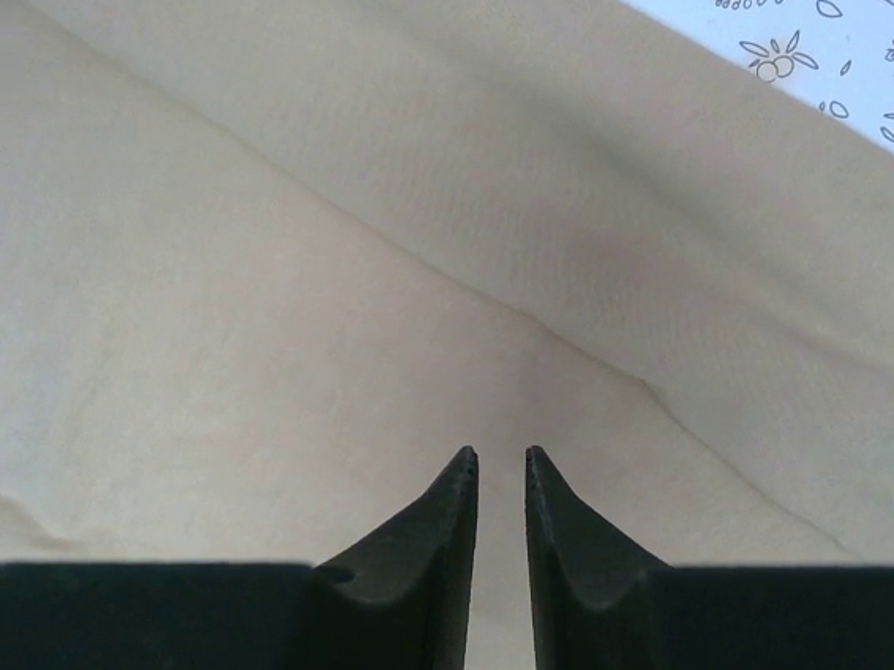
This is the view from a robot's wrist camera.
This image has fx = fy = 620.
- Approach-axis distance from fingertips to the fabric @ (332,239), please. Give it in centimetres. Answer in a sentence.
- Only counting the approach direction, the fabric @ (332,239) is forward of the fingertip plane by 7.2 centimetres.
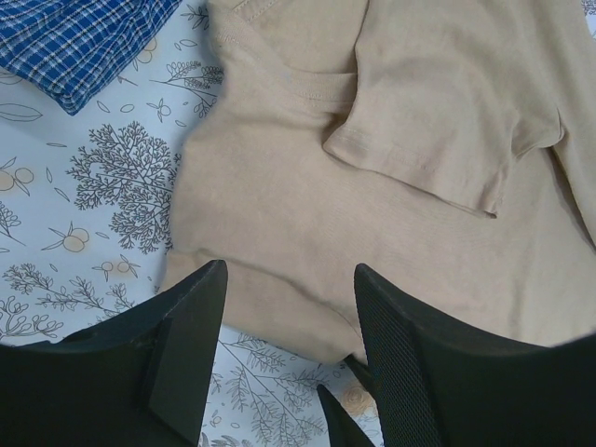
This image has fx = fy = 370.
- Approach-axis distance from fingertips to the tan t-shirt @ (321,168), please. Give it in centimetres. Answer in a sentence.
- Only counting the approach direction, the tan t-shirt @ (321,168) is forward of the fingertip plane by 10.8 centimetres.
